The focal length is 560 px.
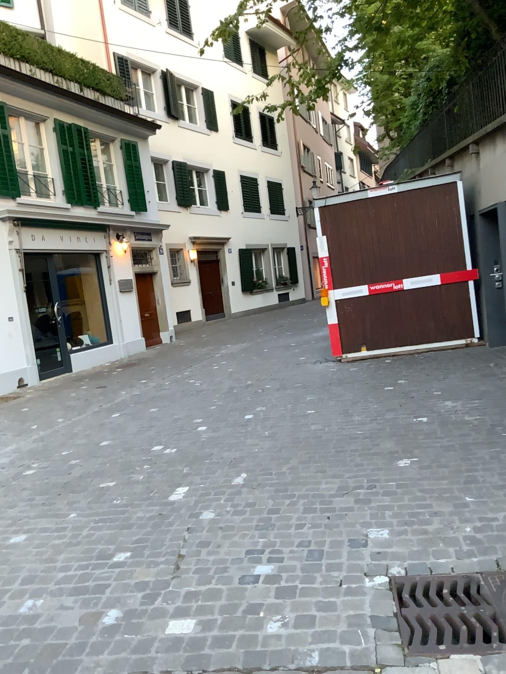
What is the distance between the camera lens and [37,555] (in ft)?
10.3

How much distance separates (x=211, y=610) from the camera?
239 centimetres

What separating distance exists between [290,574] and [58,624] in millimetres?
1047

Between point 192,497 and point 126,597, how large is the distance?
1156 mm

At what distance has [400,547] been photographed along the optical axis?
8.89ft

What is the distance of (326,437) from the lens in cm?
466

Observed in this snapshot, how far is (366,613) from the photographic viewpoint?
225 cm

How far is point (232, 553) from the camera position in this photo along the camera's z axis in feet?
9.41

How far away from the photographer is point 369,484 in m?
3.51

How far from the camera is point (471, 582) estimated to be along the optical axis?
2.40m

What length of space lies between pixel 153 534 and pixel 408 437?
2112 mm

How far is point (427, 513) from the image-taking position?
9.88 feet

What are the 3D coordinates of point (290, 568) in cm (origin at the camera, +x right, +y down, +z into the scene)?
(18, 113, 264)

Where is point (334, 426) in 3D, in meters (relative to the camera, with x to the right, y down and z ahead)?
(0.73, 0.85, 4.94)

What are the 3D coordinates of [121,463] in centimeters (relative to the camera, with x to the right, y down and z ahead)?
(-109, 112, 470)
